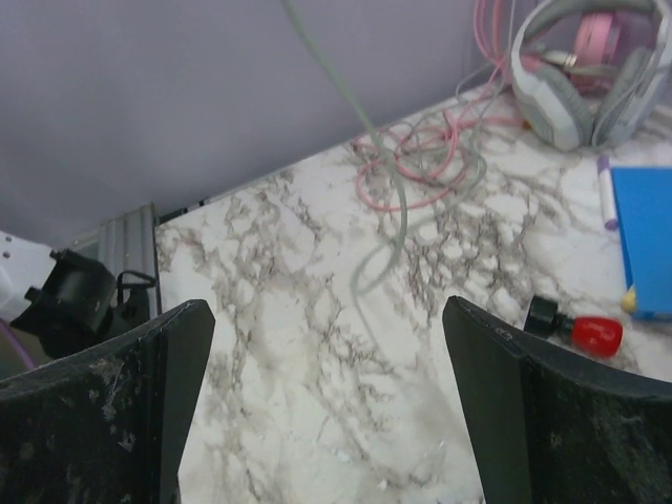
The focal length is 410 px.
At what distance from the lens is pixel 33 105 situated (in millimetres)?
544

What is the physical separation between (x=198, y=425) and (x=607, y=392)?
16.92 inches

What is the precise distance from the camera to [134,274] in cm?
53.9

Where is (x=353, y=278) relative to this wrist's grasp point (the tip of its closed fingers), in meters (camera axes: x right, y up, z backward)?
(0.023, -0.009, -0.346)

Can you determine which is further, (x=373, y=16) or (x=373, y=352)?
(x=373, y=16)

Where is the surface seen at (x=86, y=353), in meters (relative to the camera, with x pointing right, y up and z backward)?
(-0.060, -0.023, -0.097)

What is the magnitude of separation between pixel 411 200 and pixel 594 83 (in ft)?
1.023

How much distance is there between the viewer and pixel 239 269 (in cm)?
55.1

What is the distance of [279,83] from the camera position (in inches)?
25.02

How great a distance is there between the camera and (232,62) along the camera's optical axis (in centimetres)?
59.3

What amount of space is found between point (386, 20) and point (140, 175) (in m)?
0.459

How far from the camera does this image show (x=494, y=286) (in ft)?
1.456

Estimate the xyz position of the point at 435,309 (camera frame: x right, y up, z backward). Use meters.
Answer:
(0.103, -0.058, -0.442)

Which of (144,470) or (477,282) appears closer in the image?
(144,470)

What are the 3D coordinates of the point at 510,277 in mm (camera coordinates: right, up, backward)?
(186, -25, -446)

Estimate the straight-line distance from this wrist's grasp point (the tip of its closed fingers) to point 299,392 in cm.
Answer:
29.6

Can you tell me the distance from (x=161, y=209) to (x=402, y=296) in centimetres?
46.9

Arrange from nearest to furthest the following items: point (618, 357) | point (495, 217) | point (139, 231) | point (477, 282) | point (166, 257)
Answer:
point (618, 357) → point (477, 282) → point (495, 217) → point (166, 257) → point (139, 231)

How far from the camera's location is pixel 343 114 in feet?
2.315

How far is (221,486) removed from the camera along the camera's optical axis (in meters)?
0.374

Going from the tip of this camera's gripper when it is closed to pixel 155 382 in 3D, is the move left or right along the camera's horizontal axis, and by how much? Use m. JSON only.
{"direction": "left", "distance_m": 0.043}

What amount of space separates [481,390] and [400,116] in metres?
0.701

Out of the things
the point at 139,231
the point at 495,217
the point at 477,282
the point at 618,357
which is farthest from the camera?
the point at 139,231

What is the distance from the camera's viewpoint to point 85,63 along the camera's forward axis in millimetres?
533

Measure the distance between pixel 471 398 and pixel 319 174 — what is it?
21.94 inches

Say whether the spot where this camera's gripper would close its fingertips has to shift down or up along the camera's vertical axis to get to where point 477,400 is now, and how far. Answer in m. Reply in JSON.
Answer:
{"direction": "down", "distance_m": 0.021}

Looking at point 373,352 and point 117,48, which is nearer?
point 373,352
